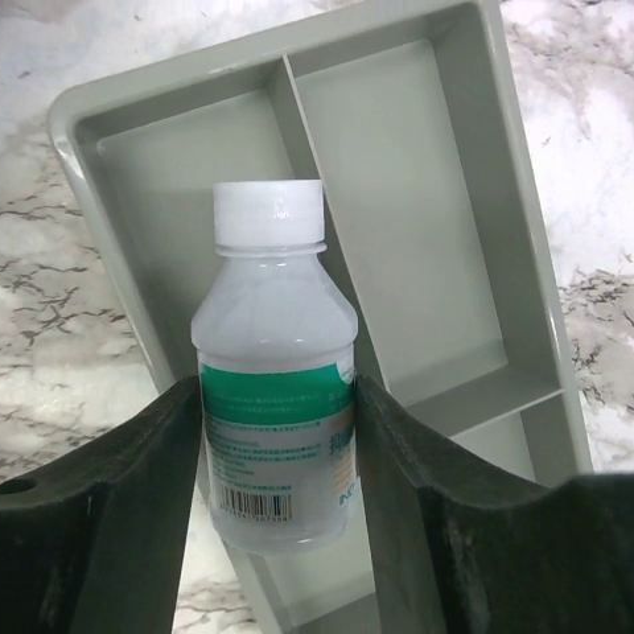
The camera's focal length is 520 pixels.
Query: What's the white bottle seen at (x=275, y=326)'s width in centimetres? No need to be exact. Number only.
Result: 4
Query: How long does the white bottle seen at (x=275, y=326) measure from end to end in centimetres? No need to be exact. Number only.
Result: 9
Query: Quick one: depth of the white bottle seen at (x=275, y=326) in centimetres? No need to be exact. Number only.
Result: 12
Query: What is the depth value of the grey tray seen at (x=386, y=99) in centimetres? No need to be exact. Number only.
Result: 19
